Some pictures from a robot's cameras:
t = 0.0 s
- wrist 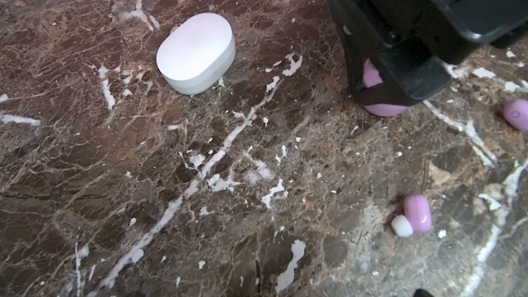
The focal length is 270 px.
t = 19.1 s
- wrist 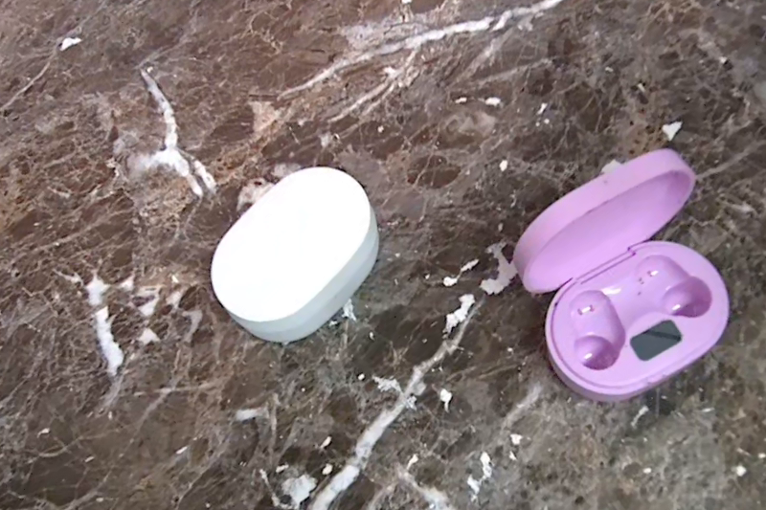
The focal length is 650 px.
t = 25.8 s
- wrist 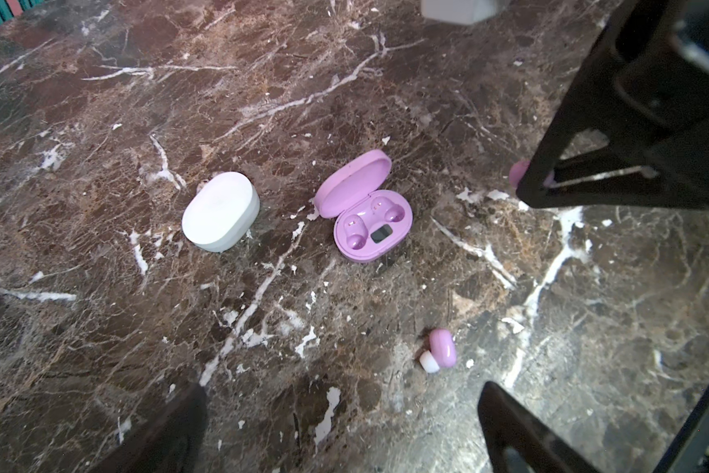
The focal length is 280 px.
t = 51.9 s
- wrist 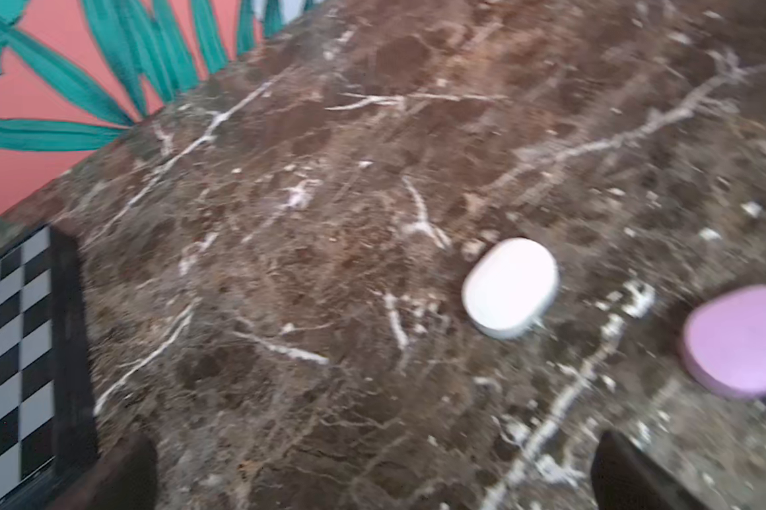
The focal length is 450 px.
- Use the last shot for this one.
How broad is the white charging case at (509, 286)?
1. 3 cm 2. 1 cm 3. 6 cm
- 3
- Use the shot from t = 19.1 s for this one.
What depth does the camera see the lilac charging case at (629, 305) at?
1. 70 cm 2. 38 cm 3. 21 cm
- 3
